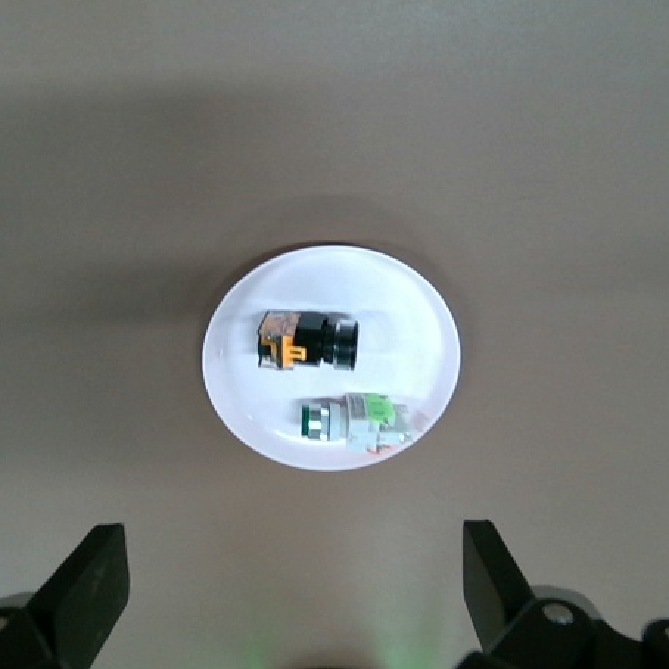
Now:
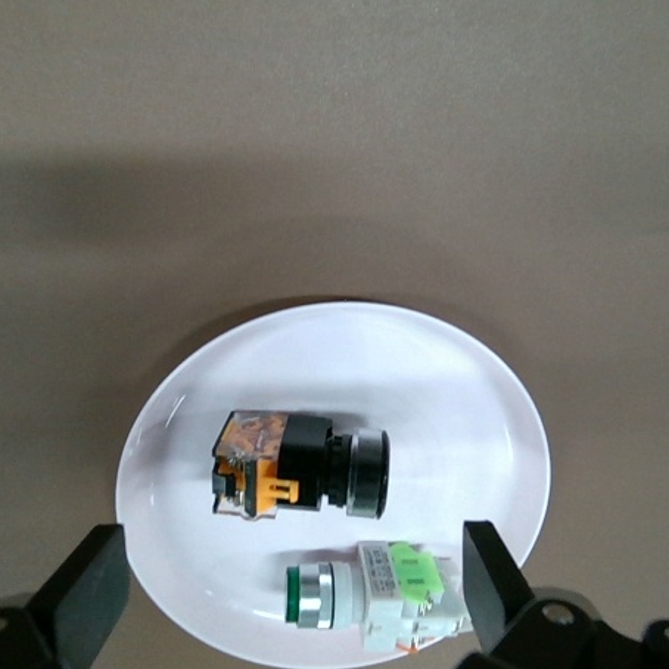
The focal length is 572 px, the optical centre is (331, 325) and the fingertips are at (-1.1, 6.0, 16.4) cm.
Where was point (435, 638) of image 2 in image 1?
[391, 449]
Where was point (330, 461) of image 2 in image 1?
[324, 337]
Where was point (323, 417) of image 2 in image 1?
[322, 314]
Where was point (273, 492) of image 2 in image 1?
[291, 354]
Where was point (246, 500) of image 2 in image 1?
[277, 358]
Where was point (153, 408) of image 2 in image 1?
[223, 309]
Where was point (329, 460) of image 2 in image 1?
[323, 337]
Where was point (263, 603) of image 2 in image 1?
[288, 430]
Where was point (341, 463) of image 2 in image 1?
[330, 338]
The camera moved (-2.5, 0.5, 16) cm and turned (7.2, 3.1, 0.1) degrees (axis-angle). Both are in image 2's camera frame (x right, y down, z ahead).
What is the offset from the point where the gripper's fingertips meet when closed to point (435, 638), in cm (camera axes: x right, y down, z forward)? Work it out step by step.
In image 1: (391, 449)
Lens distortion: small
Without the rotation = (391, 449) rotated by (-7.2, -3.1, -0.1) degrees = (362, 526)
Parallax in y = 526 − 638 = -112 px
Pixels from centre = 526 − 325 = 201 px
Depth = (focal length × move down − pixels from centre × move ahead) ÷ parallax = (572 × 0.5 − 201 × 16) ÷ (-112) = (286 − 3216) ÷ (-112) = -2930 ÷ (-112) = 26.2 cm
Right of the camera ≈ 4.8 cm
Down from the camera ≈ 14.5 cm
From the fingertips = (right, down, depth) − fingertips = (4.8, 14.5, 26.2) − (-1.1, 6.0, 16.4) = (5.9, 8.5, 9.8) cm
Would the fingertips close on that exact spot? no
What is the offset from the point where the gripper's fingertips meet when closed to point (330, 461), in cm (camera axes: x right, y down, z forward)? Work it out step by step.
In image 1: (324, 337)
Lens distortion: small
Without the rotation = (324, 337) rotated by (-7.2, -3.1, -0.1) degrees = (293, 410)
Parallax in y = 410 − 461 = -51 px
Pixels from centre = 410 − 325 = 85 px
Depth = (focal length × move down − pixels from centre × move ahead) ÷ parallax = (572 × 0.5 − 85 × 16) ÷ (-51) = (286 − 1360) ÷ (-51) = -1074 ÷ (-51) = 21.1 cm
Right of the camera = (x − centre x) × depth ÷ focal length = (330 − 331) × 21.1 ÷ 572 = 0.0 cm
Down from the camera = (y − centre y) × depth ÷ focal length = (461 − 325) × 21.1 ÷ 572 = 5.0 cm
From the fingertips = (right, down, depth) − fingertips = (0.0, 5.0, 21.1) − (-1.1, 6.0, 16.4) = (1.1, -1.0, 4.7) cm
Would the fingertips close on that exact spot? no
